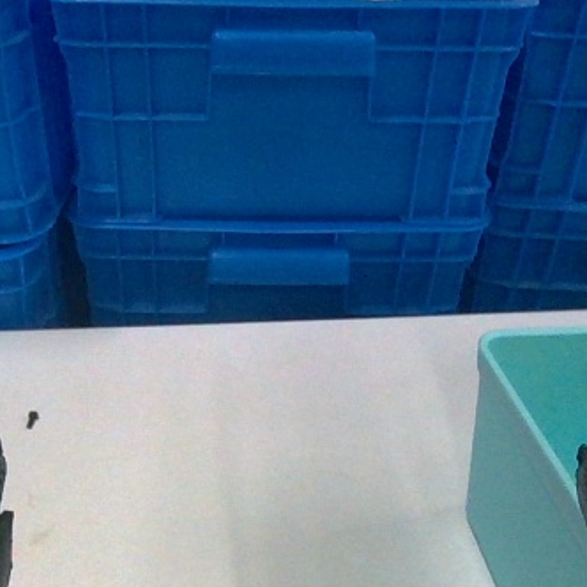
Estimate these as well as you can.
Q: my fingertips and the blue box @ (543, 375), less than 46 centimetres apart? Reply YES or NO.
A: YES
